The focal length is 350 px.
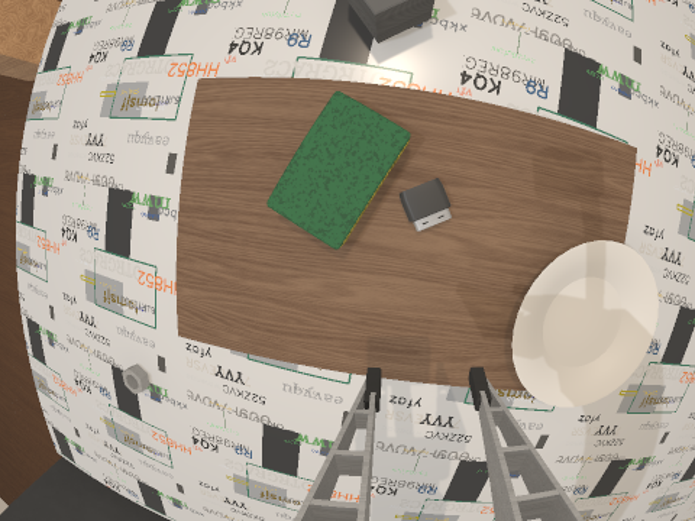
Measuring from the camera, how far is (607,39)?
189mm

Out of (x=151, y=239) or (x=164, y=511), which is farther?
(x=164, y=511)

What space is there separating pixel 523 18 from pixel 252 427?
426 millimetres

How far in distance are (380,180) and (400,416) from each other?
193 millimetres

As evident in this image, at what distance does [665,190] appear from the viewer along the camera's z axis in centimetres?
20.4

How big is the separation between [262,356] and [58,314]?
0.280 metres

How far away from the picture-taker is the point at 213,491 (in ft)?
1.057

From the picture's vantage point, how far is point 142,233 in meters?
0.274

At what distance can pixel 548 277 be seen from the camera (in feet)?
0.708

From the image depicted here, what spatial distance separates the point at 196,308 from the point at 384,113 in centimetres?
21.7

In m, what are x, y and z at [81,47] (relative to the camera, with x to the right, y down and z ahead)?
(-0.304, -0.230, 0.254)

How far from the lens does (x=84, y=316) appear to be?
0.303 metres

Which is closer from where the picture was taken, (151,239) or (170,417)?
(151,239)

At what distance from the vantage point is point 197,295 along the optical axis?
27.3 cm

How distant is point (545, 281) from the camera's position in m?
0.217

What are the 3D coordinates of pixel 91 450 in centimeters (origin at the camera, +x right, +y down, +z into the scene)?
(-37.7, 26.7, 35.2)
